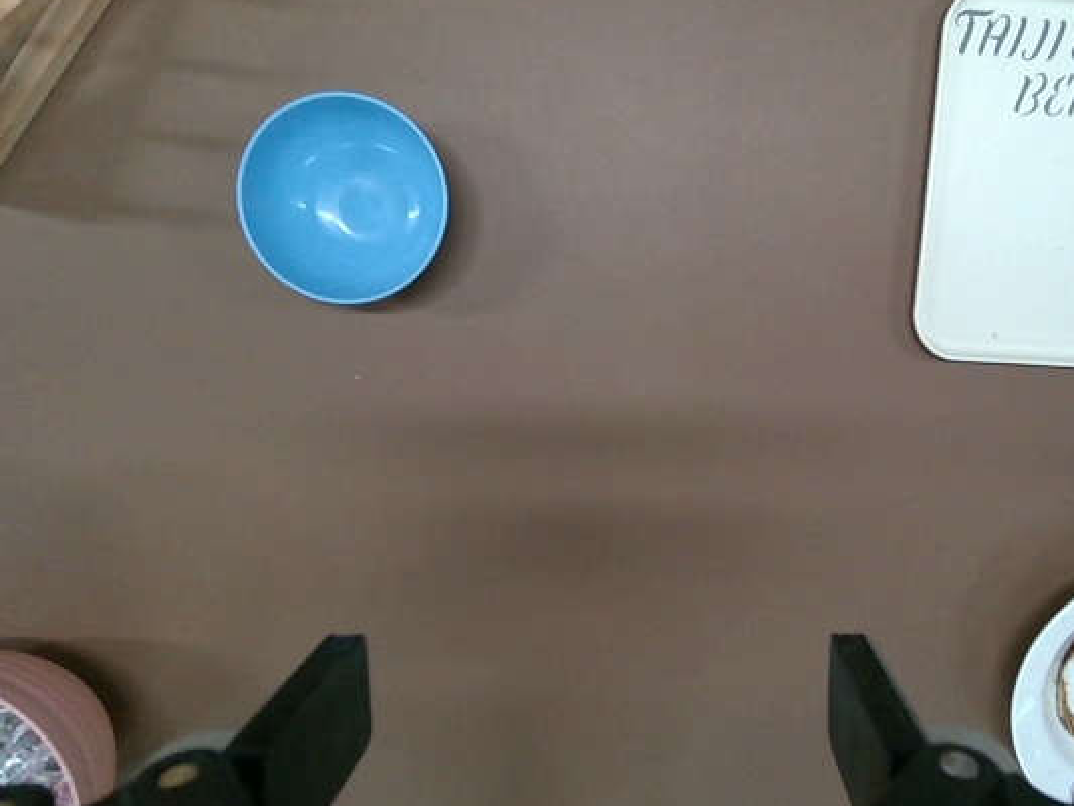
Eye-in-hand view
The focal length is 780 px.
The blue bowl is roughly 132 millimeters across.
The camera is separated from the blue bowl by 534 millimeters.
